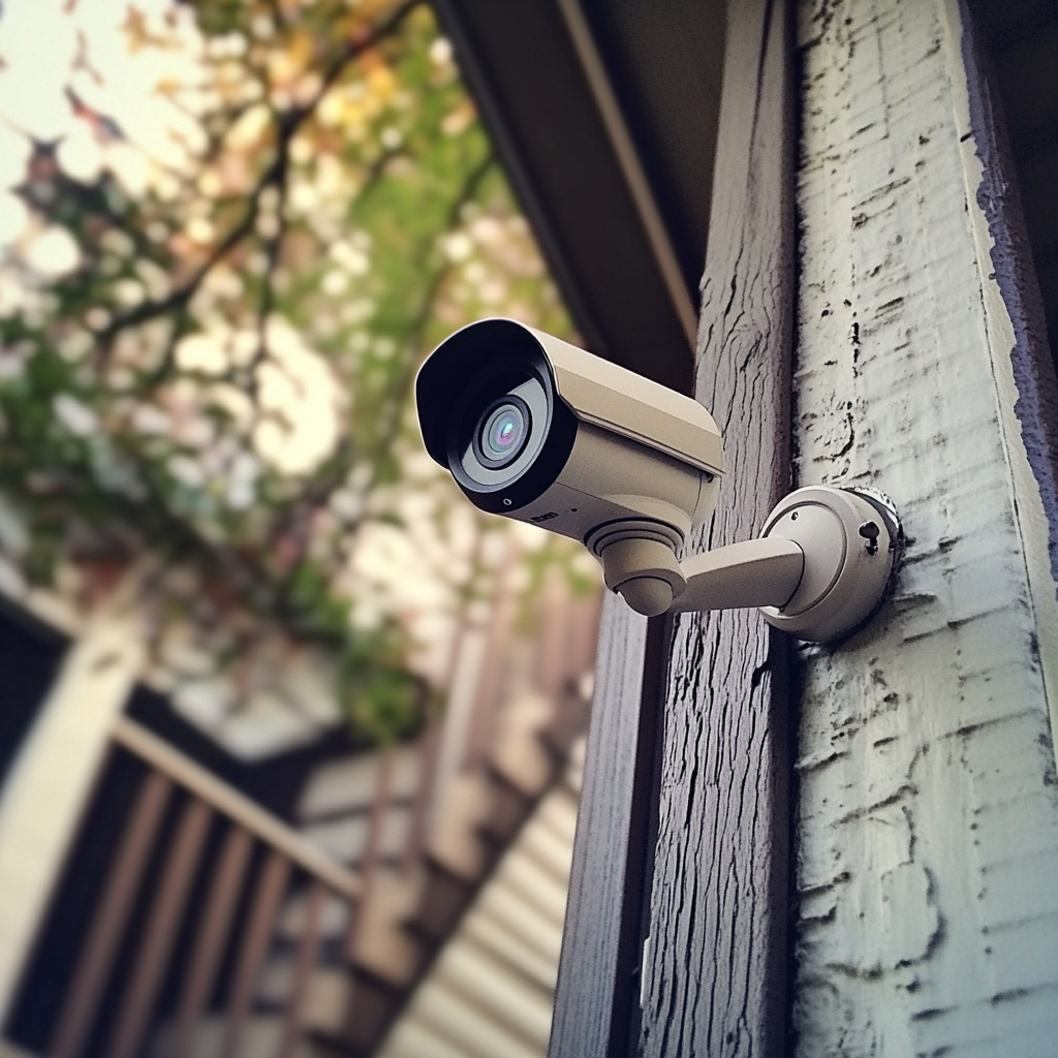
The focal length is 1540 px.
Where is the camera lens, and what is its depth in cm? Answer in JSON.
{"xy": [502, 431], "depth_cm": 61.0}
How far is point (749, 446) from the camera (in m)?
0.704
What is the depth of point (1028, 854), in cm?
54.1
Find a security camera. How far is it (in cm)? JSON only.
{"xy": [631, 480], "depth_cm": 59.2}
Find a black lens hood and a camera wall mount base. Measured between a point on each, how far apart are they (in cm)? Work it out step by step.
Black lens hood: at (468, 385), depth ≈ 63.5 cm
Camera wall mount base: at (776, 566), depth ≈ 62.6 cm
Offset in the image plane ≈ 14.6 cm
Depth offset = 63.5 - 62.6 = 0.9 cm
Straight-line distance = sqrt(offset in the image plane^2 + depth offset^2) = sqrt(14.6^2 + 0.9^2) = 14.6 cm
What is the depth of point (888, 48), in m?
0.781
